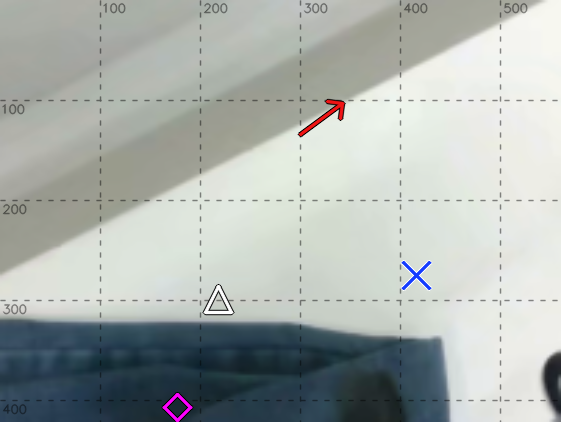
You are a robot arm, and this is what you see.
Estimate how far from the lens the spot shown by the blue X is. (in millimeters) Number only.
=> 465
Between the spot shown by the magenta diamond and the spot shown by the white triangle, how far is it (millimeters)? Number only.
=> 57
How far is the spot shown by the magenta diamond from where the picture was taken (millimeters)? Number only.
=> 439
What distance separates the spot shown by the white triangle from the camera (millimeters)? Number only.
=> 457
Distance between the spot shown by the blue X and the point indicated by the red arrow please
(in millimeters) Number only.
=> 98
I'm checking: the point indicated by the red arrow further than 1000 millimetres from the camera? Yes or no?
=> no
